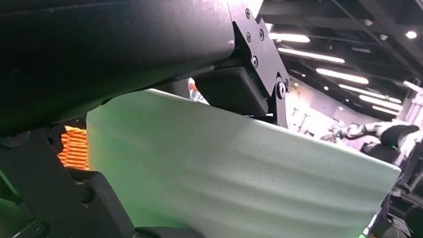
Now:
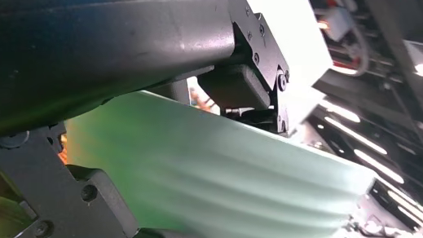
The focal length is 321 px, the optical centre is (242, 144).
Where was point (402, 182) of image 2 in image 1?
[367, 82]
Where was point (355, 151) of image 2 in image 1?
[317, 70]
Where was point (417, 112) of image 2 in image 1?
[360, 11]
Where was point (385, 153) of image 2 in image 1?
[343, 62]
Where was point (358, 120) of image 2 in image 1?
[308, 39]
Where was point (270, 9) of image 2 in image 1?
out of view
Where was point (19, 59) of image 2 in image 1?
on the gripper
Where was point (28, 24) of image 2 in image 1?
on the gripper
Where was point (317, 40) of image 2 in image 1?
out of view
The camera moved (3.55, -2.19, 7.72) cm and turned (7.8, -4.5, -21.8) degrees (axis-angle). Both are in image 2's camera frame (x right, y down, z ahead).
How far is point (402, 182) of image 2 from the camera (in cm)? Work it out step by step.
In image 1: (367, 82)
Lens distortion: small
Without the rotation = (367, 82) rotated by (-7.8, 4.5, 21.8) degrees = (402, 181)
Disparity in y = 181 - 182 = -1 px, too small to triangulate
Depth by eye ≈ 591.8 cm
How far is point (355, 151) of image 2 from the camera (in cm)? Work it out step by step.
In image 1: (317, 70)
Lens distortion: small
Without the rotation = (317, 70) rotated by (-7.8, 4.5, 21.8) degrees = (357, 151)
Disparity in x = 357 - 355 = 2 px, too small to triangulate
Depth by eye ≈ 625.7 cm
